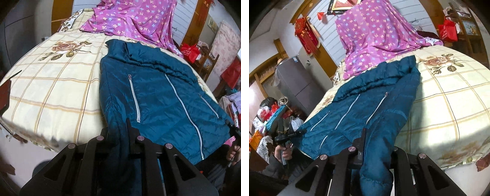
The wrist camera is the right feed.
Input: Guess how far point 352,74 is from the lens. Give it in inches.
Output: 41.0
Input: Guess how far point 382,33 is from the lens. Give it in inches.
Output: 35.3
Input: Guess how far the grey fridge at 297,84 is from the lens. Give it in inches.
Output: 48.8
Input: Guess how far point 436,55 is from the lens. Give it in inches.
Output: 15.9
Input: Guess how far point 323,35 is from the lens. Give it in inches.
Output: 45.0
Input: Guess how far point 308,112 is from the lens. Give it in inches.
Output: 54.7
